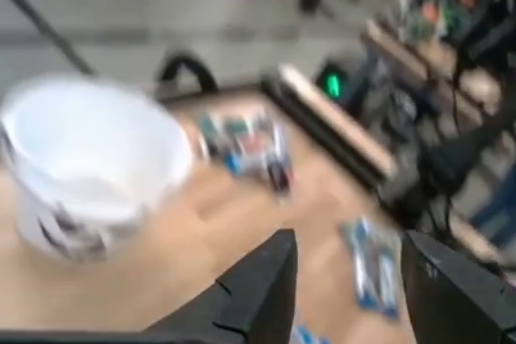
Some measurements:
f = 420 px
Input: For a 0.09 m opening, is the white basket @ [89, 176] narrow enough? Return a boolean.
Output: False
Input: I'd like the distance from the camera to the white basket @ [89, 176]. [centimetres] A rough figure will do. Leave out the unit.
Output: 45
